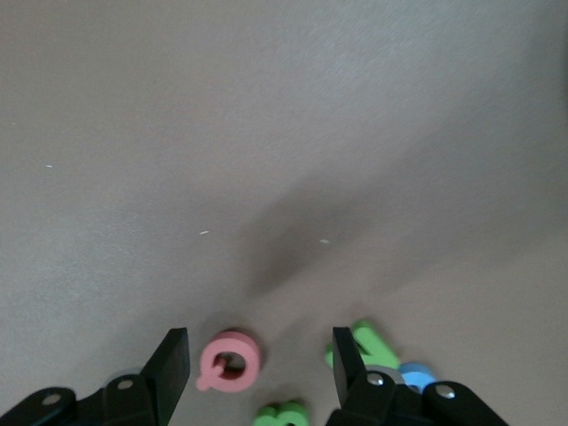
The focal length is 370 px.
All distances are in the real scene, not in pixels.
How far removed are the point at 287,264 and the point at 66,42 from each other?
6.27 inches

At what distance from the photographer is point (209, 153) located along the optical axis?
7.40 inches

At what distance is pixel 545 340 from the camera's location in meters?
0.203

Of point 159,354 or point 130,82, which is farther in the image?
point 130,82

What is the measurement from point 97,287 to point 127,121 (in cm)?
9.3

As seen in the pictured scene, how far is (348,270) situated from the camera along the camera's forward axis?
0.198 m

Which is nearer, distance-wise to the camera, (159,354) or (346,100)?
(159,354)

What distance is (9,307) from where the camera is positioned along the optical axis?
0.204 m

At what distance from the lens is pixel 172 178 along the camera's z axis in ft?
0.625

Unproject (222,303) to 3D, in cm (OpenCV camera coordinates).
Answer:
(-3.4, 5.0, 20.2)

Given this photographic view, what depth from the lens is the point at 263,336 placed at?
0.205 metres

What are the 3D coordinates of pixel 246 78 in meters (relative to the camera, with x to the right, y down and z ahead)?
(-0.019, -0.067, 0.181)

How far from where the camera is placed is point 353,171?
189 mm

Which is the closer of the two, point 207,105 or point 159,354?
point 159,354

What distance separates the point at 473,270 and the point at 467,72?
0.104m

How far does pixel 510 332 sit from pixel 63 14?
288 millimetres

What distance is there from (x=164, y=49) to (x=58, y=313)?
0.156 metres

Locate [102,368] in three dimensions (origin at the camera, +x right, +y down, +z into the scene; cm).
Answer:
(-10.5, 9.0, 21.0)

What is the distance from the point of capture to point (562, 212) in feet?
0.625

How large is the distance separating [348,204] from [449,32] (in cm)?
9.8

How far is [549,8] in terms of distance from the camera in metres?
0.174
